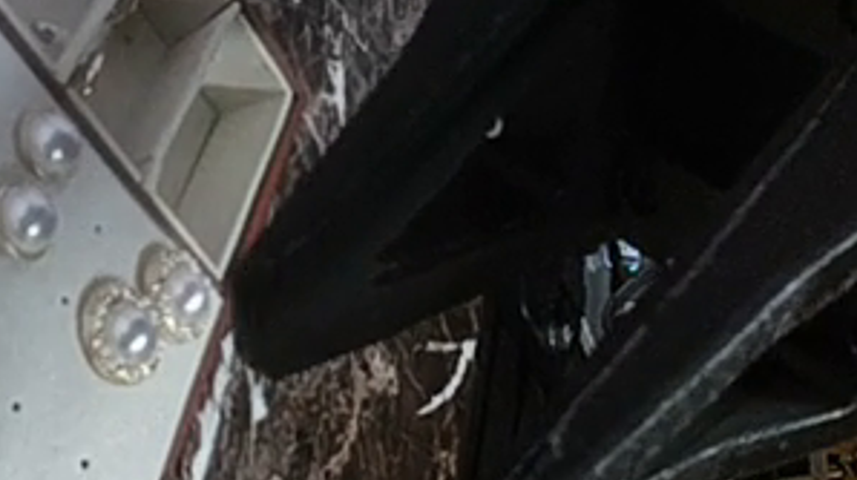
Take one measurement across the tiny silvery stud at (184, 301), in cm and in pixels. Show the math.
Actual size ≈ 1.7 cm
Edges: (154, 244), (203, 336)
Apparent size = √((203 - 154)² + (336 - 244)²) = 104 px
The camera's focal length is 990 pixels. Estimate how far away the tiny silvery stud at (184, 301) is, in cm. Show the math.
Distance from the camera = focal length · actual size / apparent size = 990 · 1.7 / 104 = 16.2 cm
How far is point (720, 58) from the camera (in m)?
0.130
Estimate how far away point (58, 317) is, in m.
0.138
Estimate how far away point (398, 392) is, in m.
0.275
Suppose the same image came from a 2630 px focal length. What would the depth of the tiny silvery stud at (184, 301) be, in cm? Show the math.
Distance from the camera = focal length · actual size / apparent size = 2630 · 1.7 / 104 = 43.0 cm
